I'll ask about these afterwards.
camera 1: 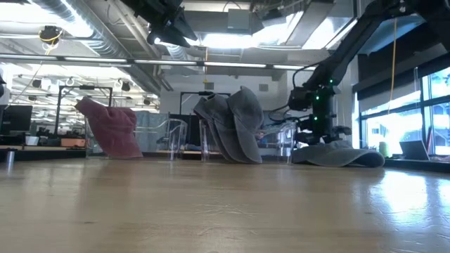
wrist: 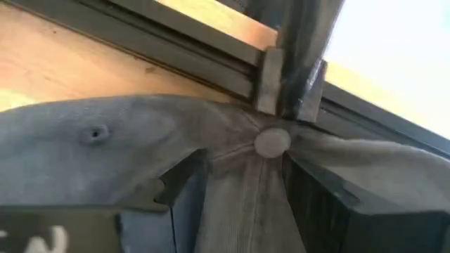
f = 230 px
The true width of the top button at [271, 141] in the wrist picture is 19 millimetres.
